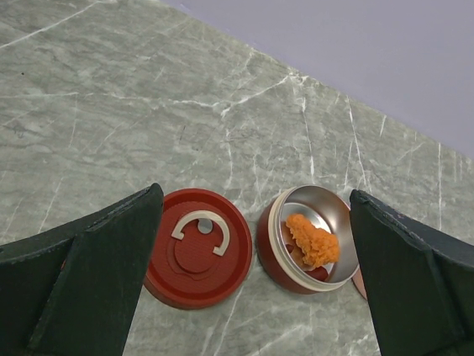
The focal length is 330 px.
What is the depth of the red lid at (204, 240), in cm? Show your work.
Real span ≈ 11.4 cm
Endpoints: (188, 308), (216, 193)
Span in pixels = √((216 - 188)² + (308 - 193)²) = 118 px
Depth = focal length × real span / span in pixels = 330 × 11.4 / 118 = 31.9 cm
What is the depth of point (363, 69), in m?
0.56
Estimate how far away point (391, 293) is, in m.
0.10
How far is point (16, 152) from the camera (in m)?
0.30
